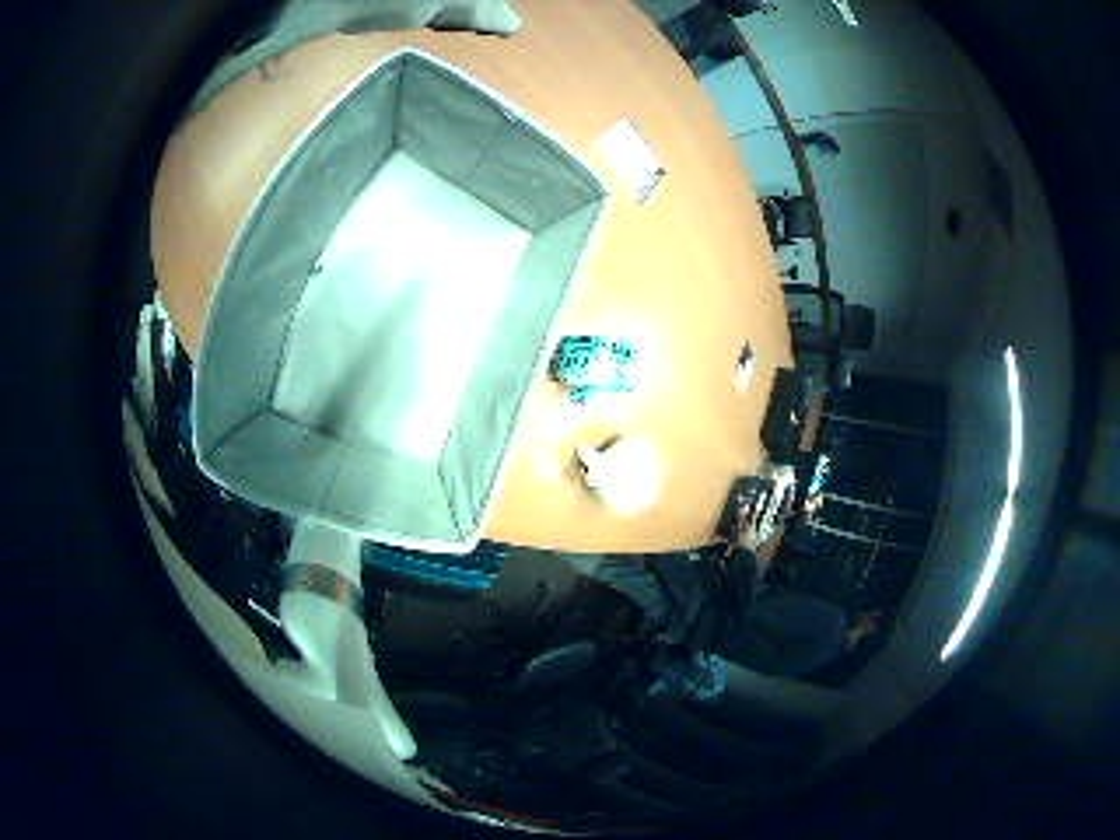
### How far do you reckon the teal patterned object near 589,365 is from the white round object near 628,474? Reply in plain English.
18.5 cm or so.

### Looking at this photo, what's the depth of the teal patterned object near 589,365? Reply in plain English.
Depth: 33.8 cm.

